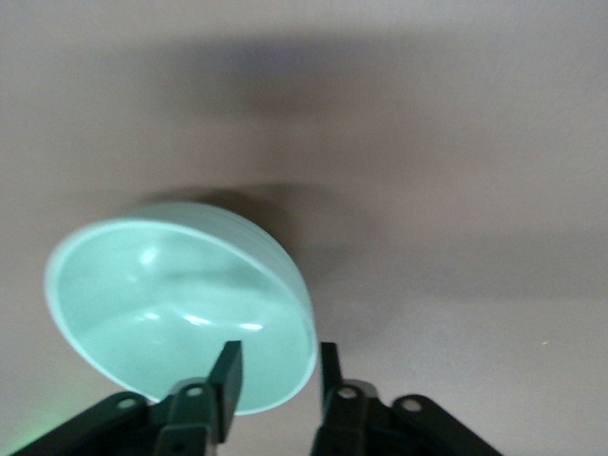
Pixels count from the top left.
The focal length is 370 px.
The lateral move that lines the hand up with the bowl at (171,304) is 7 centimetres left.
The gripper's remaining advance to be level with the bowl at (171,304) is 6 centimetres.
